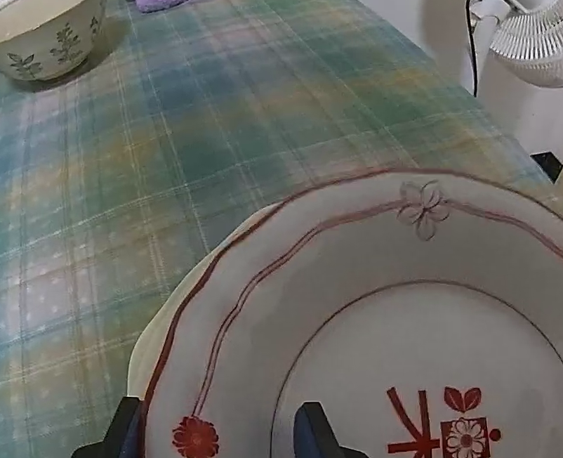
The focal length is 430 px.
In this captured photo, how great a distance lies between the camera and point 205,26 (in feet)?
1.155

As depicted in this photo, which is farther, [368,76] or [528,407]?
[368,76]

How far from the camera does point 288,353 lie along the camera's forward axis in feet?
0.437

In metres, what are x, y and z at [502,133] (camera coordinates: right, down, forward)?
(0.143, -0.066, 0.248)

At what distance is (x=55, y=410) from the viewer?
15.5cm

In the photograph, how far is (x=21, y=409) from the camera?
0.155 metres

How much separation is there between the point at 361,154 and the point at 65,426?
202 millimetres

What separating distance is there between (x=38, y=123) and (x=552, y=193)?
1.150 ft

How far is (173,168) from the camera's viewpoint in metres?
0.239

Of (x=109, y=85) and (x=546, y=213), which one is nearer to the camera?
(x=546, y=213)

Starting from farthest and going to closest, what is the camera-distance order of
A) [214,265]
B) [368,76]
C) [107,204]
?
1. [368,76]
2. [107,204]
3. [214,265]

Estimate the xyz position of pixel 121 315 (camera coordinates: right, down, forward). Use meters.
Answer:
(-0.072, 0.038, 0.183)

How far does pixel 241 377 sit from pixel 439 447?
0.070 metres

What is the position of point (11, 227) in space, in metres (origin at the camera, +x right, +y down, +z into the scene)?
(-0.160, -0.006, 0.223)

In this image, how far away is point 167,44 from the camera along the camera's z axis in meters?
0.337

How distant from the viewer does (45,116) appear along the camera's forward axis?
0.955 feet

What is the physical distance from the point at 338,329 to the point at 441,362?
3.8 cm

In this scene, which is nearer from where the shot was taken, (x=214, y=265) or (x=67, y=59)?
(x=214, y=265)

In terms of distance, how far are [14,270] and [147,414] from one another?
0.505ft

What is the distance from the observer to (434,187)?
150 mm

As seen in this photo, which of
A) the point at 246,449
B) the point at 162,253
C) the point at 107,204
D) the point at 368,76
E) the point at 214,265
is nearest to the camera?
the point at 246,449

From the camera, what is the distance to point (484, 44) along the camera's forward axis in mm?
547

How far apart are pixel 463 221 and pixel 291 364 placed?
8.0 cm
